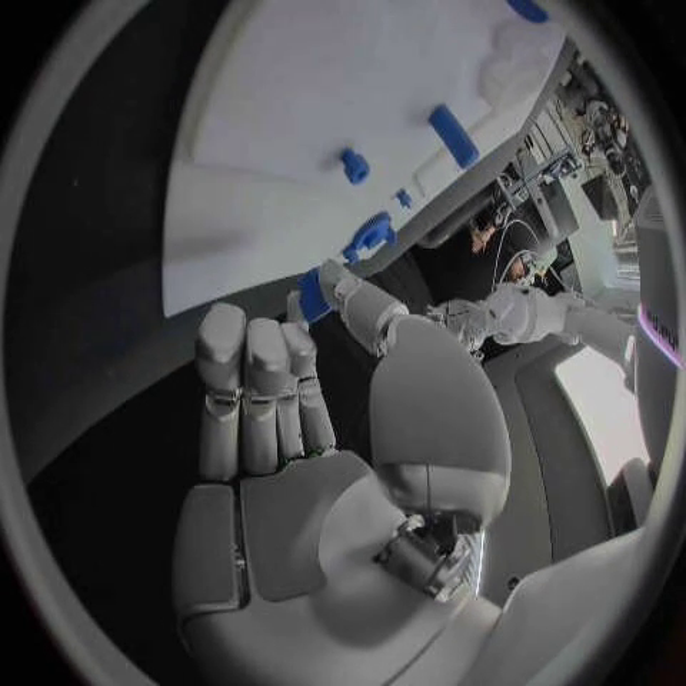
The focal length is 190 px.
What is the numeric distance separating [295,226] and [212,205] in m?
0.077

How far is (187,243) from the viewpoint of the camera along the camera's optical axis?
0.080 m

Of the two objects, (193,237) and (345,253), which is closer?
(193,237)

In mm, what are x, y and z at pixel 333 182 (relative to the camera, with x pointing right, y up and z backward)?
(-2, 82, -108)

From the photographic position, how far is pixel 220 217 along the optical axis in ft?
0.276

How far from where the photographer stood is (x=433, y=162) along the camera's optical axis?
158 millimetres

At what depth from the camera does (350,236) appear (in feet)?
0.769

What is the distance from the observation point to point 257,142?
0.052 m

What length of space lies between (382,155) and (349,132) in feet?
0.153

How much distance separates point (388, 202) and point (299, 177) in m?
0.161

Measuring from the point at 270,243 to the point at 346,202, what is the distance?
0.073 metres

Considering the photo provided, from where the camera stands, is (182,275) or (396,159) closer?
(182,275)

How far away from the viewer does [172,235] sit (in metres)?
0.068

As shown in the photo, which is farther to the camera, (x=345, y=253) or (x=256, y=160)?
(x=345, y=253)

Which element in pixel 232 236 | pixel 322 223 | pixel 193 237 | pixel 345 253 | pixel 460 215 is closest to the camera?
pixel 193 237

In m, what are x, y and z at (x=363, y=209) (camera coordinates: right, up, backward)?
(0.029, 0.115, -0.189)

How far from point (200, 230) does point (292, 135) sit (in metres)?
0.061

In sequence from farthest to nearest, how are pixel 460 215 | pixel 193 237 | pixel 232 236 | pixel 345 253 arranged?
pixel 460 215 > pixel 345 253 > pixel 232 236 > pixel 193 237

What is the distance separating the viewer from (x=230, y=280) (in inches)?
5.63

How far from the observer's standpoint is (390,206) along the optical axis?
22.3 cm

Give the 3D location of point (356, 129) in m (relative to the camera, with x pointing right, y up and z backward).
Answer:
(0.010, 0.088, -0.076)

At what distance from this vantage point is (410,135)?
10.1 centimetres
